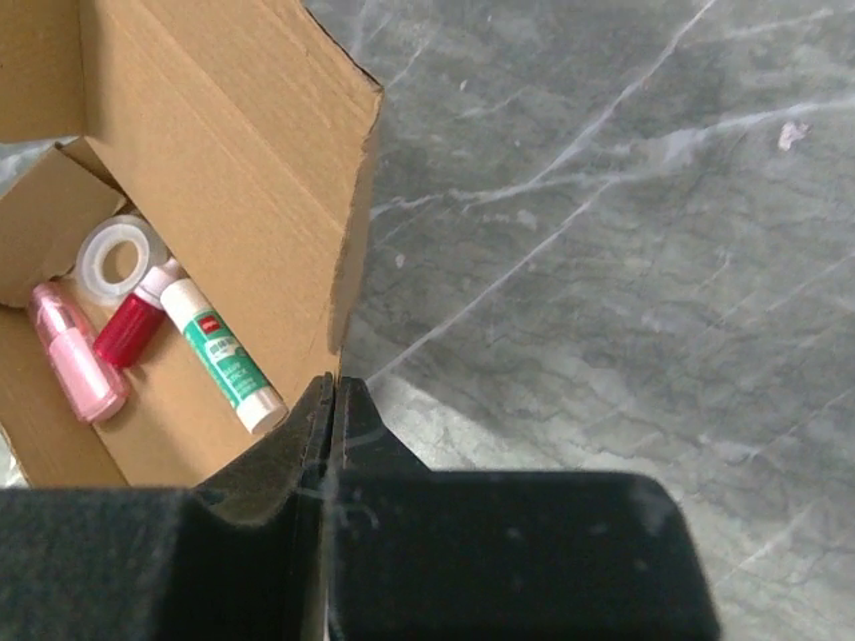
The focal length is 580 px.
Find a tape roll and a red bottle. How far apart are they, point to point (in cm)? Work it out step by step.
Tape roll: pixel (126, 227), depth: about 28.4 cm
Red bottle: pixel (134, 323), depth: about 27.5 cm
Offset in the image plane: about 4.8 cm
Depth offset = 28.4 - 27.5 = 0.9 cm
Total distance = sqrt(offset in the image plane^2 + depth offset^2) = sqrt(4.8^2 + 0.9^2) = 4.9 cm
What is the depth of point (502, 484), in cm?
3.3
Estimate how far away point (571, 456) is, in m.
0.213
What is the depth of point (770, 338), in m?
0.186
